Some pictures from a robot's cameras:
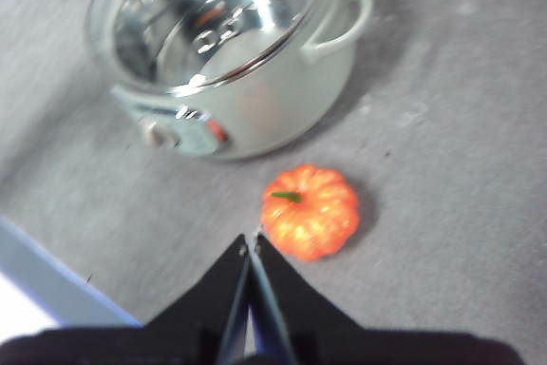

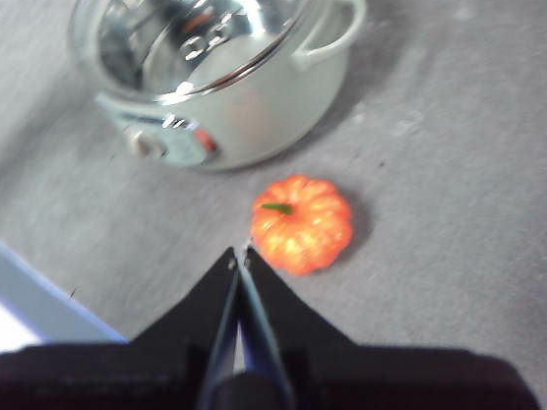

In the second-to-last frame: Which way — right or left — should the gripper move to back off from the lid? Right.
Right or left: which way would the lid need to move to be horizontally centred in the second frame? Right.
